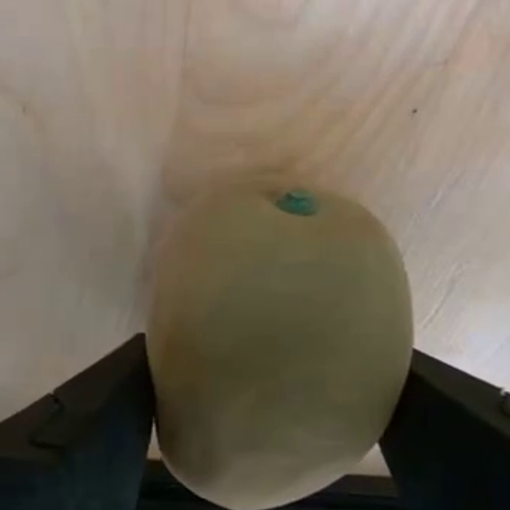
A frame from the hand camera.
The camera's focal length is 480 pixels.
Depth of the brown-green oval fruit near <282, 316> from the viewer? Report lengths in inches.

The camera is 3.0 in from the brown-green oval fruit near <282, 316>.

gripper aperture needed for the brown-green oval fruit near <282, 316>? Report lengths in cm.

I'd estimate 4.6 cm.

